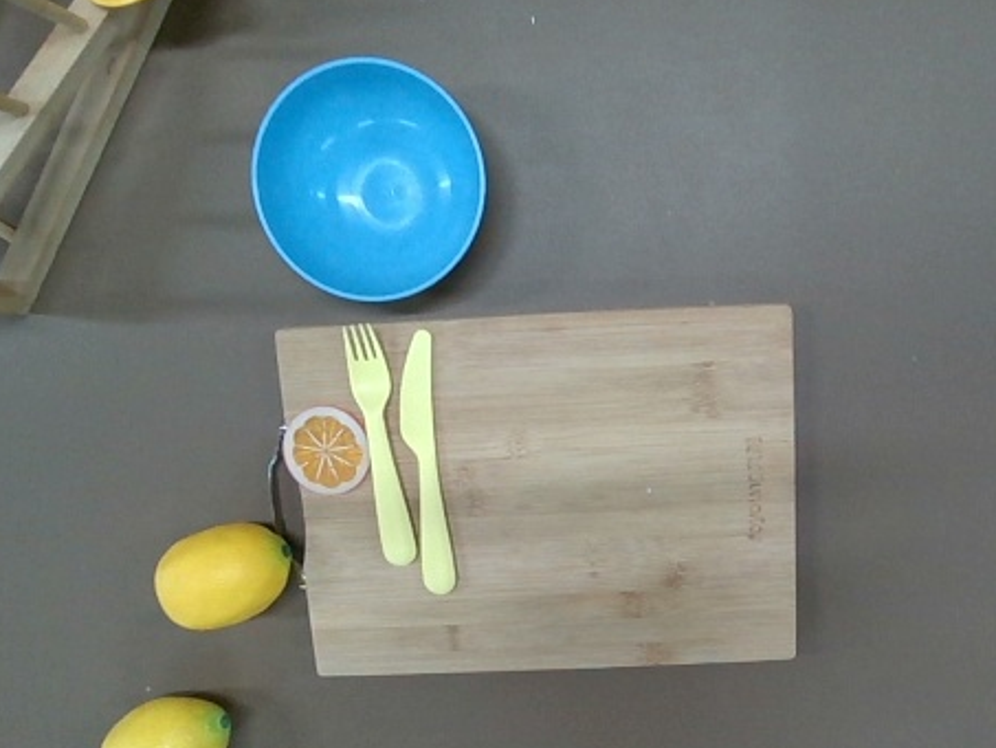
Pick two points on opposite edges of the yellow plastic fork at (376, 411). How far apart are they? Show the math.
Actual span ≈ 15.9 cm
Edges: (359, 324), (406, 563)
Span in the image = √((406 − 359)² + (563 − 324)²) = 244 px
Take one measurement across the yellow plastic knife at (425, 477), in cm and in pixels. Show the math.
Actual span ≈ 16.7 cm
Edges: (411, 340), (438, 592)
Span in the image = √((438 − 411)² + (592 − 340)²) = 253 px
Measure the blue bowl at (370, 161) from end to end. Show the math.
Actual span ≈ 13.5 cm
Edges: (368, 58), (368, 300)
Span in the image = 300 − 58 = 242 px
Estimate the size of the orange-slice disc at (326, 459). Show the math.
Actual span ≈ 5.6 cm
Edges: (326, 408), (326, 493)
Span in the image = 493 − 408 = 85 px
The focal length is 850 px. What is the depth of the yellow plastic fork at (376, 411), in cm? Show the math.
Depth = focal length × actual span ÷ span in the image = 850 × 15.9 ÷ 244 = 55.4 cm
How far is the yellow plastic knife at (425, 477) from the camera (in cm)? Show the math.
Depth = focal length × actual span ÷ span in the image = 850 × 16.7 ÷ 253 = 56.1 cm
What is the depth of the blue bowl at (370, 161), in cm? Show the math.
Depth = focal length × actual span ÷ span in the image = 850 × 13.5 ÷ 242 = 47.4 cm
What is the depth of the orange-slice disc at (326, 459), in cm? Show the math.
Depth = focal length × actual span ÷ span in the image = 850 × 5.6 ÷ 85 = 56.0 cm
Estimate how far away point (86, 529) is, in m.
0.58
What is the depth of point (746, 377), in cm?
54.4
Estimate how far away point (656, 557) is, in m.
0.57
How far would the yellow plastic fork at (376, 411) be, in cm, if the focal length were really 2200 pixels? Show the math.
Depth = focal length × actual span ÷ span in the image = 2200 × 15.9 ÷ 244 = 143.4 cm
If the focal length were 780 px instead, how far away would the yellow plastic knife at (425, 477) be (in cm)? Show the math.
Depth = focal length × actual span ÷ span in the image = 780 × 16.7 ÷ 253 = 51.5 cm
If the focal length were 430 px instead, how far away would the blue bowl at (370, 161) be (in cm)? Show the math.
Depth = focal length × actual span ÷ span in the image = 430 × 13.5 ÷ 242 = 24.0 cm
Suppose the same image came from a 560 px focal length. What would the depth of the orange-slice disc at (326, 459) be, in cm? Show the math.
Depth = focal length × actual span ÷ span in the image = 560 × 5.6 ÷ 85 = 36.9 cm
